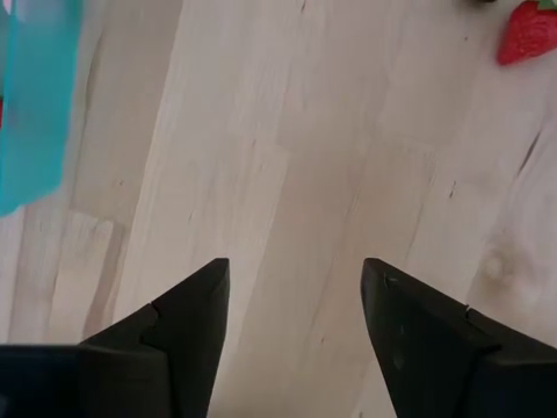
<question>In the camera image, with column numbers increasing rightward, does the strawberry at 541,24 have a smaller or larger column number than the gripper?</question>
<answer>larger</answer>
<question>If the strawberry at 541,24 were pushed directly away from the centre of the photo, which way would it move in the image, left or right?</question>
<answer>right</answer>
